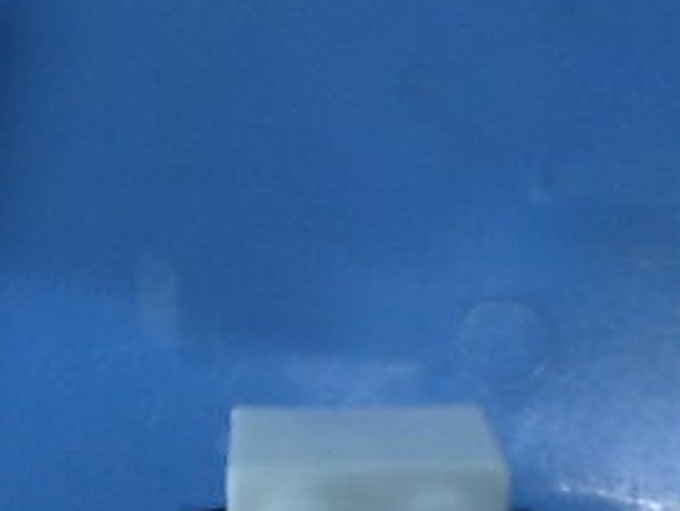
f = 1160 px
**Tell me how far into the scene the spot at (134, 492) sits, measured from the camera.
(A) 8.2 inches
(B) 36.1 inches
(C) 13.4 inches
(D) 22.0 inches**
A

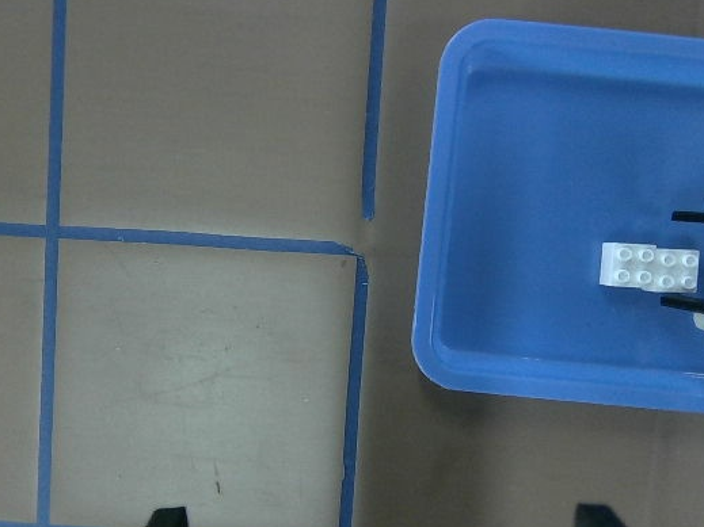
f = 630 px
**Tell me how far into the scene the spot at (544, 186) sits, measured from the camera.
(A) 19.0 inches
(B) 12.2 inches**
A

